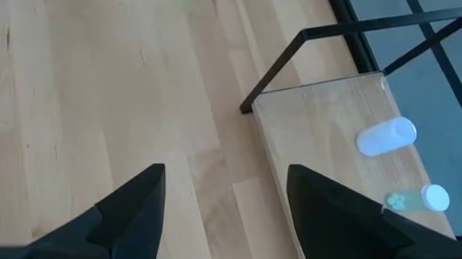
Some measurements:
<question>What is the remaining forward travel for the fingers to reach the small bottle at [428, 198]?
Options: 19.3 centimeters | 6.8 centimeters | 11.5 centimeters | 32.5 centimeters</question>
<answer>19.3 centimeters</answer>
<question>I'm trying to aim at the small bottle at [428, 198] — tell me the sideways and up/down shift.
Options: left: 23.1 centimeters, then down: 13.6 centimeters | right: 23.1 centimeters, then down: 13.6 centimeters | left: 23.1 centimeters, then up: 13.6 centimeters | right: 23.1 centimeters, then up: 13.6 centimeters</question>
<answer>right: 23.1 centimeters, then down: 13.6 centimeters</answer>
